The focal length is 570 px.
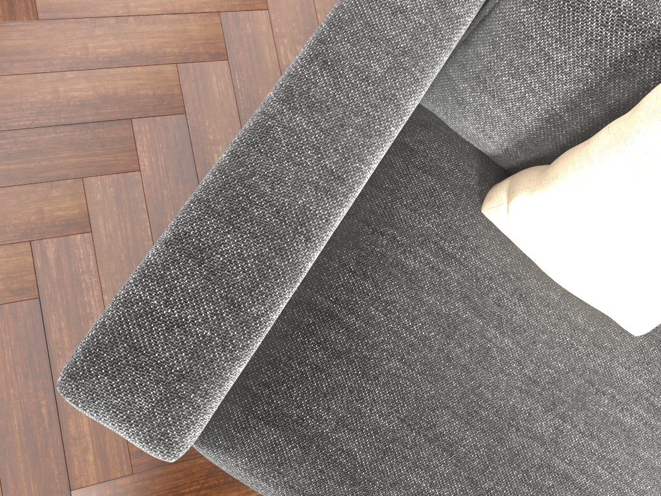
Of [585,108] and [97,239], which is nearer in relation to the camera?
[585,108]

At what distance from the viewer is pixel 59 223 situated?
1350mm

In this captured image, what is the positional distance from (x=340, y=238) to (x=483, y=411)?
452 millimetres

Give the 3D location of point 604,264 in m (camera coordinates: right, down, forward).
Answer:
(0.55, 0.01, 1.15)

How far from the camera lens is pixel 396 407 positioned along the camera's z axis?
3.62ft

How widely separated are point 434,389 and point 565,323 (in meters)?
0.34

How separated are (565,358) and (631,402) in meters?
0.19

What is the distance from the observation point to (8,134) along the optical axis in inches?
52.9

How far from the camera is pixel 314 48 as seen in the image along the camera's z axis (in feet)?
2.89

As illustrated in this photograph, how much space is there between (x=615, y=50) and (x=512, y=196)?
0.31 m

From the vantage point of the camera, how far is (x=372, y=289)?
1.13 m

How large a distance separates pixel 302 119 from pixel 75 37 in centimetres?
88

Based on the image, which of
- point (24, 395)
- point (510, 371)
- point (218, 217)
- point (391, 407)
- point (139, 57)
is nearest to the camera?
point (218, 217)

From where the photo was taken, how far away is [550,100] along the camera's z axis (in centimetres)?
105

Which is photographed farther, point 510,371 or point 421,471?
point 510,371

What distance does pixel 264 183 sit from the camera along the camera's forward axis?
0.82 m

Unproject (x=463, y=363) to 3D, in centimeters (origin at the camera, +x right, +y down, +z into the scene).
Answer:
(27, 21, 116)

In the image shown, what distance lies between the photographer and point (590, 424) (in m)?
1.22

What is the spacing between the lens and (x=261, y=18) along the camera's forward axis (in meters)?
1.55

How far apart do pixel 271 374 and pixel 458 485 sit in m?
0.43

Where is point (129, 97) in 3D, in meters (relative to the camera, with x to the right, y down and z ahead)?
(-0.50, -0.41, 1.43)

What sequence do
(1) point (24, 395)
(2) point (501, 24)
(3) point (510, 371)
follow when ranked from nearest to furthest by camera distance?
1. (2) point (501, 24)
2. (3) point (510, 371)
3. (1) point (24, 395)

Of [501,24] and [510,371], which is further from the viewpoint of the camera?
[510,371]
